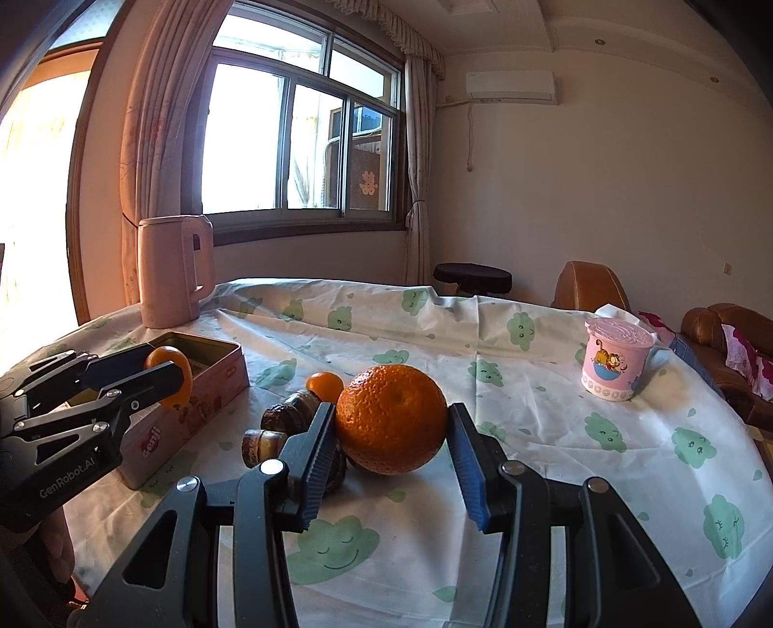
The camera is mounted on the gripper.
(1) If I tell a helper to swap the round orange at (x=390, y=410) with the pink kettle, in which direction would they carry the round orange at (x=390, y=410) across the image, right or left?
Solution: left
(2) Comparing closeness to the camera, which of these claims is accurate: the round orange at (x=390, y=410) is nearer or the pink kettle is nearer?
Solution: the round orange is nearer
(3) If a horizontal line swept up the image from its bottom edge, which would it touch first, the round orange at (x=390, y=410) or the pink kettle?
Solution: the round orange
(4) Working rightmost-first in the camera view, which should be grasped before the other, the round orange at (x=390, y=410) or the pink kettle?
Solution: the round orange
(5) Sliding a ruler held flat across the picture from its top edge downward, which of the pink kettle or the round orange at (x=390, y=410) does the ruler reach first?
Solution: the pink kettle
